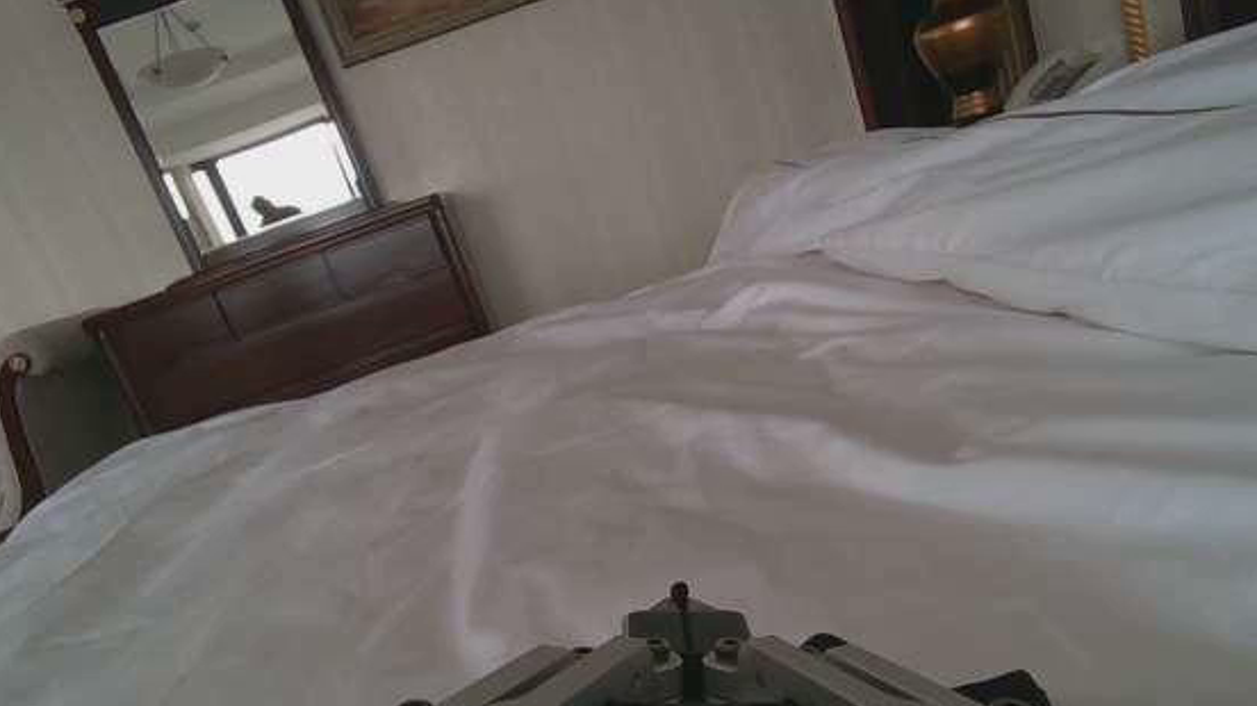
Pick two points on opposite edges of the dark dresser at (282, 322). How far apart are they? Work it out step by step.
Real size ≈ 113.5 cm
Opposite edges: (119, 379), (463, 260)
Size in pixels = sqrt((463 - 119)^2 + (379 - 260)^2) = 364 px
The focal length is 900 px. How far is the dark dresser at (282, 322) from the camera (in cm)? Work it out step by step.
Distance = focal length * real size / size in pixels = 900 * 113.5 / 364 = 280.6 cm
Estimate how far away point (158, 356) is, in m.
2.765
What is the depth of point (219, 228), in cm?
309.4
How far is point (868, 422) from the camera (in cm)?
54.3
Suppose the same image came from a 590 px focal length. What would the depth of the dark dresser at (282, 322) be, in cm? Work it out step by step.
Distance = focal length * real size / size in pixels = 590 * 113.5 / 364 = 184.0 cm
